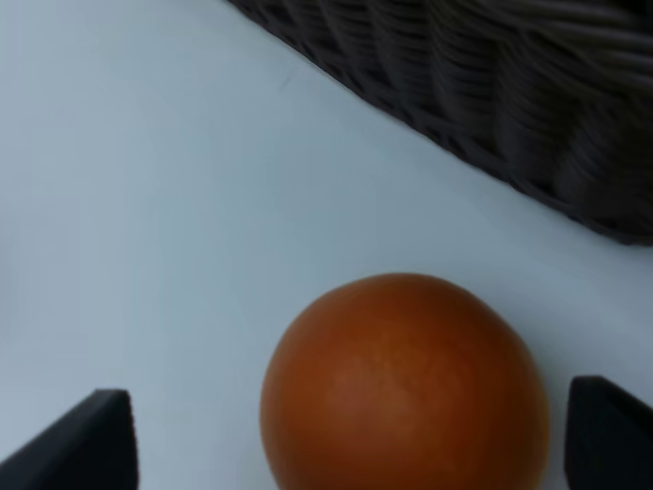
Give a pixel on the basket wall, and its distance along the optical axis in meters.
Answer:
(499, 88), 0.153 meters

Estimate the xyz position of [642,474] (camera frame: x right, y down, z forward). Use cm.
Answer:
(4.5, 3.2, 9.2)

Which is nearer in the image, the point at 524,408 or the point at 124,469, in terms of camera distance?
the point at 124,469

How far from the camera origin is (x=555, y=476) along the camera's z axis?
17.0 cm

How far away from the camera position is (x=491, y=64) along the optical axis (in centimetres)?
14.6

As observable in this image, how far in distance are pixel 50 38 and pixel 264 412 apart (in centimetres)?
18.1

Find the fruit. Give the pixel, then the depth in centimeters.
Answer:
(403, 388), 12.9 centimeters

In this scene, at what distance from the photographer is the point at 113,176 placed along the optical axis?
0.740ft

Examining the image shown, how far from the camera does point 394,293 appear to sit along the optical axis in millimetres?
145

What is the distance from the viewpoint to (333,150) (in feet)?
0.727

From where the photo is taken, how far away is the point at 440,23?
0.145 m

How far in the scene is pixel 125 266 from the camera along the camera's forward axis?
8.33 inches

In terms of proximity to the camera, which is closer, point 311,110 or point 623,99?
point 623,99

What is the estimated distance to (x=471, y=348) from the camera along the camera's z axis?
134 millimetres

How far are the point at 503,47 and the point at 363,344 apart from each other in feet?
0.224

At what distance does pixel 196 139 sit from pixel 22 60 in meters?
0.080

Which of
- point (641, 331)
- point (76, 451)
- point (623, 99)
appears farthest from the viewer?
point (641, 331)

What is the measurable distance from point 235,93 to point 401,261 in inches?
3.48

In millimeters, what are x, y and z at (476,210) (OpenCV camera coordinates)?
(48, -11, 207)
